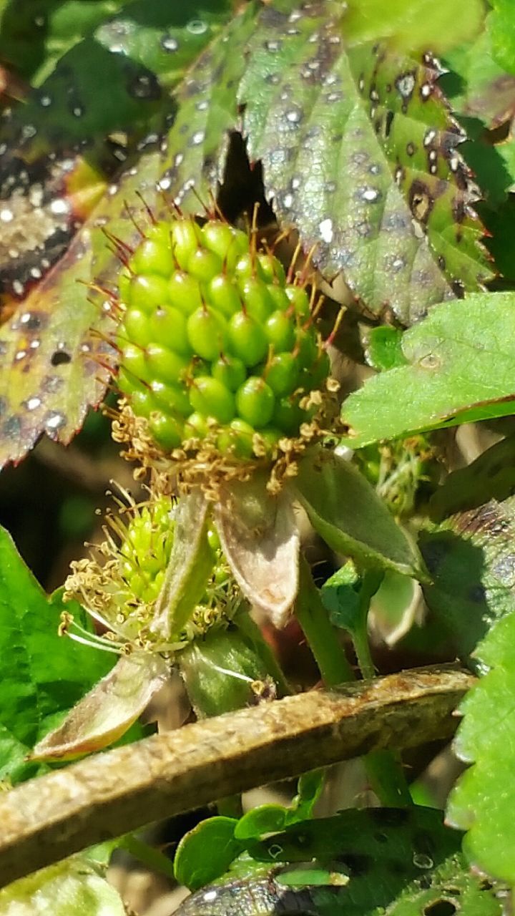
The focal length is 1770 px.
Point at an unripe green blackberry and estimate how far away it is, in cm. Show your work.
Position in the image: (215, 340)
Edges: (162, 222), (265, 450)
Apparent size = sqrt((265 - 162)^2 + (450 - 222)^2) = 250 px
Actual size: about 1.4 cm
Depth = focal length * actual size / apparent size = 1770 * 1.4 / 250 = 9.9 cm
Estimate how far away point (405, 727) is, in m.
0.103
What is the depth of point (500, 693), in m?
0.096
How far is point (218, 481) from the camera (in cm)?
10.3
